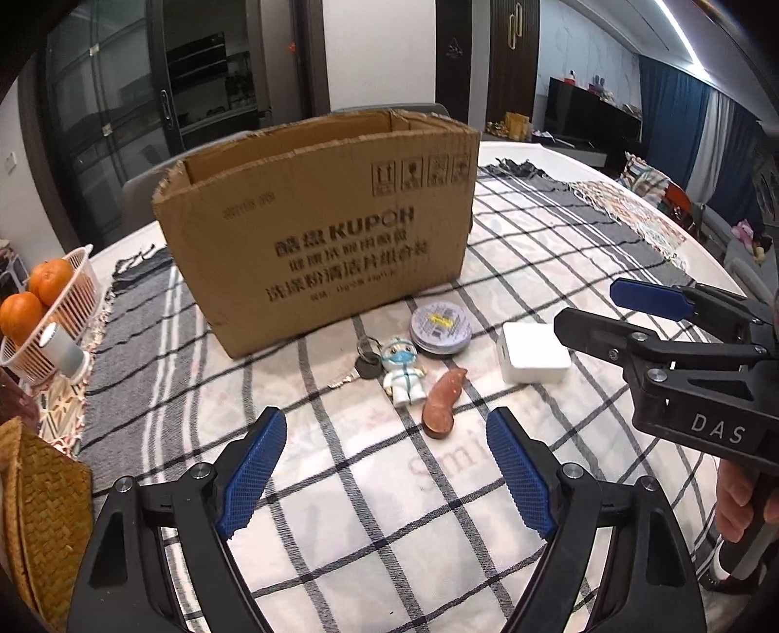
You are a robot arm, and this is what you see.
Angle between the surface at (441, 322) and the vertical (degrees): 88
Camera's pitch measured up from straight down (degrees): 43
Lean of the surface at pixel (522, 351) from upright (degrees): 88
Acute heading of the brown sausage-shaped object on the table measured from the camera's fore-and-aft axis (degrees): 21
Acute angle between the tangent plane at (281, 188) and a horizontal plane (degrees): 90
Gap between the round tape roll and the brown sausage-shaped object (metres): 0.014
